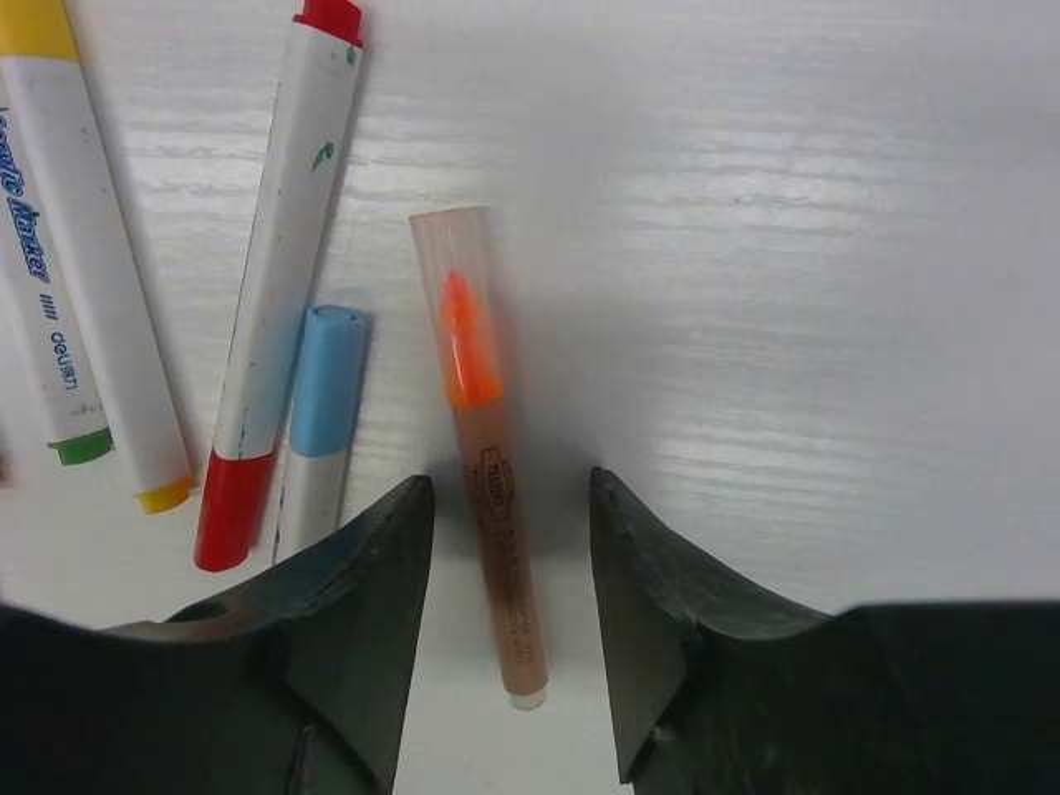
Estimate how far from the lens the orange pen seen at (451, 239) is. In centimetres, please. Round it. 13 centimetres.
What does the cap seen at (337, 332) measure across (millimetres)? 13 millimetres.
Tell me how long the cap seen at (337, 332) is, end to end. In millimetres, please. 32 millimetres.
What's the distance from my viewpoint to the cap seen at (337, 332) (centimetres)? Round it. 13 centimetres.
